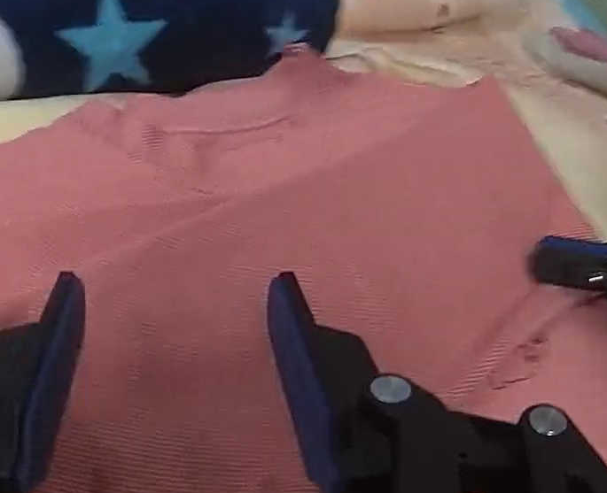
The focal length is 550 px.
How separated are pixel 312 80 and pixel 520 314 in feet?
0.554

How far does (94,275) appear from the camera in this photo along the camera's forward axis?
183 mm

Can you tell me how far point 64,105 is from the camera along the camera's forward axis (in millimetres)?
241

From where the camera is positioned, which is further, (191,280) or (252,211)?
(252,211)

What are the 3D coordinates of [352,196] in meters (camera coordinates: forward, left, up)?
(0.260, -0.023, 0.024)

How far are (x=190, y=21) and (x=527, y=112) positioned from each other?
0.267 meters

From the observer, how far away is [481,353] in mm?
228

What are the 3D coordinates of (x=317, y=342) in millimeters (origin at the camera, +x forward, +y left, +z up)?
(99, -3, -18)

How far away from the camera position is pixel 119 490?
142mm

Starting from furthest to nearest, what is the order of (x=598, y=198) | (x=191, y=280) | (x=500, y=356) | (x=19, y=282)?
1. (x=598, y=198)
2. (x=500, y=356)
3. (x=191, y=280)
4. (x=19, y=282)

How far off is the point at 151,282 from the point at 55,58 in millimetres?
131

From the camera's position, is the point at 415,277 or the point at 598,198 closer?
the point at 415,277

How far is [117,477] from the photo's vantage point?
145mm

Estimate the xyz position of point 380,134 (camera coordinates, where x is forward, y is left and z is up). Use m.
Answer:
(0.300, -0.044, 0.061)

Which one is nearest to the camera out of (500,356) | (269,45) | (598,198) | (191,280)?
(191,280)

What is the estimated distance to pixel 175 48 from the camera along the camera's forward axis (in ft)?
0.849

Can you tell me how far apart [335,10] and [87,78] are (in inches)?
5.68

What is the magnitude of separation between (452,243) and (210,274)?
0.409 feet

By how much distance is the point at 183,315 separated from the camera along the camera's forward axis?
18.9 cm

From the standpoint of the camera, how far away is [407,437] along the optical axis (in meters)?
0.076

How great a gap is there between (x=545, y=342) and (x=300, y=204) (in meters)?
0.138

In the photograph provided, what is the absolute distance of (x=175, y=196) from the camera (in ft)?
0.718

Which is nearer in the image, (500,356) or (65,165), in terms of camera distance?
(65,165)
